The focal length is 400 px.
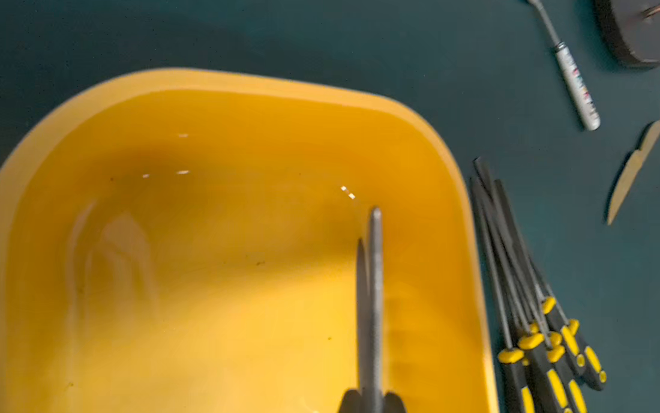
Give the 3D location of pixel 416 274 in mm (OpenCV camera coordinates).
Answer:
(43, 31, 193)

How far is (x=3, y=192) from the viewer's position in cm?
10.6

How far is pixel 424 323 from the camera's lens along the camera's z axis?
0.19 meters

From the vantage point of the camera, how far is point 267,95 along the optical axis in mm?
141

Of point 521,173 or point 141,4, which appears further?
point 521,173

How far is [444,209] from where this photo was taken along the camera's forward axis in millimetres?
176

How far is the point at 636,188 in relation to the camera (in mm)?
409

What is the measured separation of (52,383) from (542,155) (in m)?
0.34

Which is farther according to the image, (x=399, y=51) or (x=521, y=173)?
(x=521, y=173)

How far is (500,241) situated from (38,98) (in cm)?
26.3

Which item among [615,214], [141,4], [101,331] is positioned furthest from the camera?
[615,214]

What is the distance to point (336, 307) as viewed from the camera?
203 millimetres

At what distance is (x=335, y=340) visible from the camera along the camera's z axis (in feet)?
0.66

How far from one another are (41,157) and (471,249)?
0.485 feet

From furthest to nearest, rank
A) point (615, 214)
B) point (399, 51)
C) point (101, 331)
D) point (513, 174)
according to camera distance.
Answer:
point (615, 214), point (513, 174), point (399, 51), point (101, 331)

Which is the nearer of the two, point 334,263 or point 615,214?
point 334,263

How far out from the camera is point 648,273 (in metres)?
0.40

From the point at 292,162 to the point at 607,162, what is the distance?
1.162 feet

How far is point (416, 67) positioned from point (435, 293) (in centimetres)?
14.8

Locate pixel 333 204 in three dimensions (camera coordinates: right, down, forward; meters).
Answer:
(0.003, -0.001, 0.211)

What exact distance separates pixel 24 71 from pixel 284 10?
117 mm

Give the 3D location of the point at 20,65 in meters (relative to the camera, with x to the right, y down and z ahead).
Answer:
(-0.110, -0.048, 0.158)

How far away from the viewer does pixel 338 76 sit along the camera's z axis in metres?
0.23
